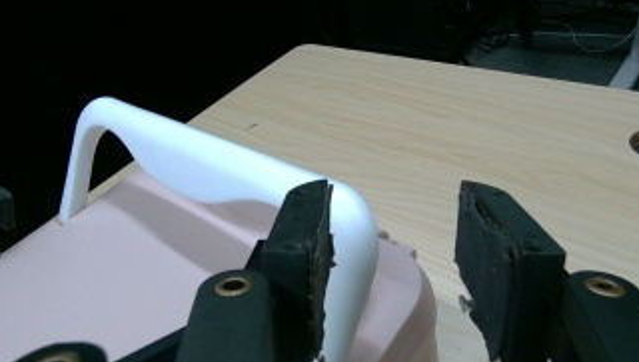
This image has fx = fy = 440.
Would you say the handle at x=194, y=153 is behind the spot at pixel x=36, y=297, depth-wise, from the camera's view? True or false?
False
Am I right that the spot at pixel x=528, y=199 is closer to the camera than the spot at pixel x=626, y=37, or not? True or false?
True
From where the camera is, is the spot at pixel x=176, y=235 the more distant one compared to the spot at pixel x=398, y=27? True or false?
False
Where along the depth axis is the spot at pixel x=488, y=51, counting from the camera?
1810 mm
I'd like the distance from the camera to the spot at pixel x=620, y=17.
1729 mm
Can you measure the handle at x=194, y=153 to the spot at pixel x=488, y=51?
1882 mm
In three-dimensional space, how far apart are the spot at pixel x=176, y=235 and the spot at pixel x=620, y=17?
2138 mm
